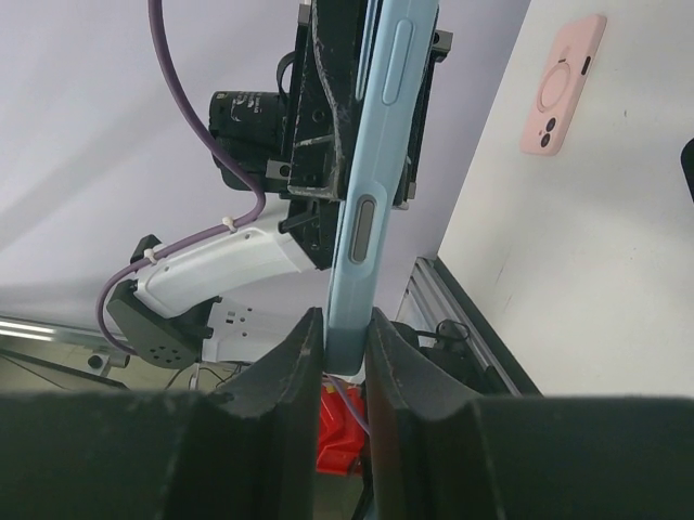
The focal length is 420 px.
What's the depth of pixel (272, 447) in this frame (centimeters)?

6.2 cm

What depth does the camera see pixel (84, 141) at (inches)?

26.8 in

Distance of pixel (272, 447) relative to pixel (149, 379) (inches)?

35.5 in

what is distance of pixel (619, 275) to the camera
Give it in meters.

0.357 m

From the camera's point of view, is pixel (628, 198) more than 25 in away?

No

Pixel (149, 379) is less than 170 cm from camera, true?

Yes

